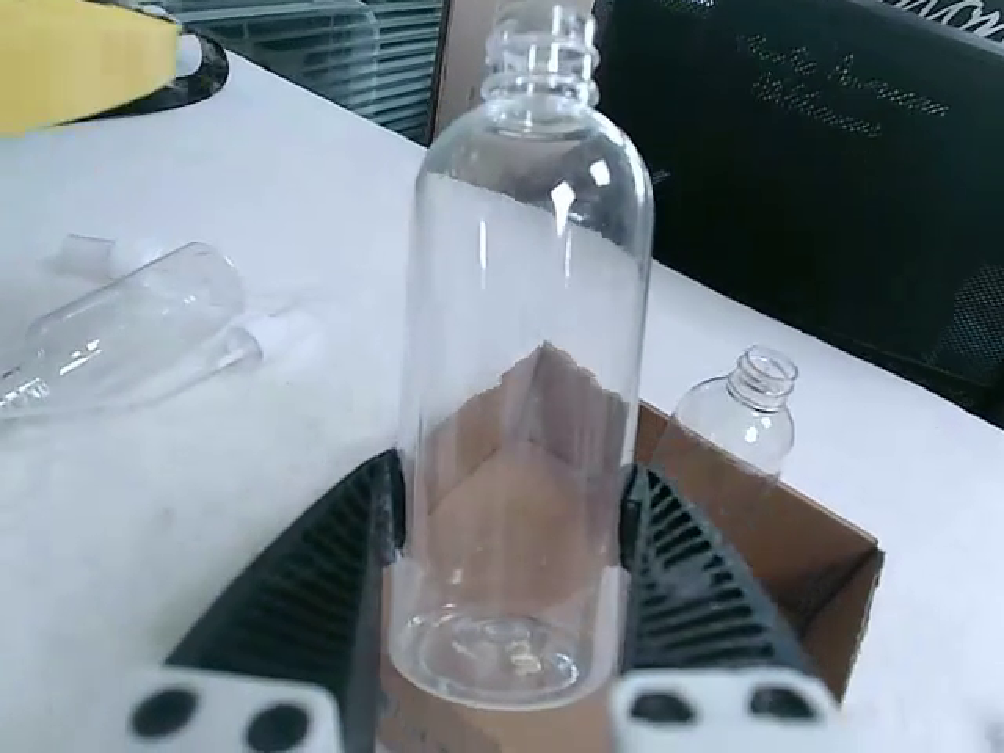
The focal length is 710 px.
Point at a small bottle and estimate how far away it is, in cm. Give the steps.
Pixel: (727, 443)
Edges: (681, 398), (784, 458)
Apparent span = √((784 - 681)² + (458 - 398)²) = 119 px
Real span ≈ 3.9 cm
Depth = focal length × real span / apparent span = 710 × 3.9 / 119 = 23.3 cm
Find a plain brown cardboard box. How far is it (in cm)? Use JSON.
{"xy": [813, 560], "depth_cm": 28.8}
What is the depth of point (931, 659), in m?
0.31
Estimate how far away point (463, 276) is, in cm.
12.3
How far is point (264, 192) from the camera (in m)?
0.48
